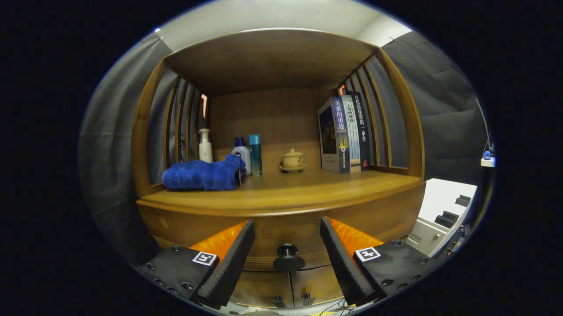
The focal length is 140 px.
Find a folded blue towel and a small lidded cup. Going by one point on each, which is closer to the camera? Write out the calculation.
Folded blue towel: at (202, 174), depth ≈ 22.6 cm
Small lidded cup: at (292, 159), depth ≈ 42.8 cm
Depths: 22.6 < 42.8
Answer: folded blue towel
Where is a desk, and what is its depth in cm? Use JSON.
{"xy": [307, 189], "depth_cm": 23.6}
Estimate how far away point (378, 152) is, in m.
0.319
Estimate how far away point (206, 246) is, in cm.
8.0
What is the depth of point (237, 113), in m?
0.487
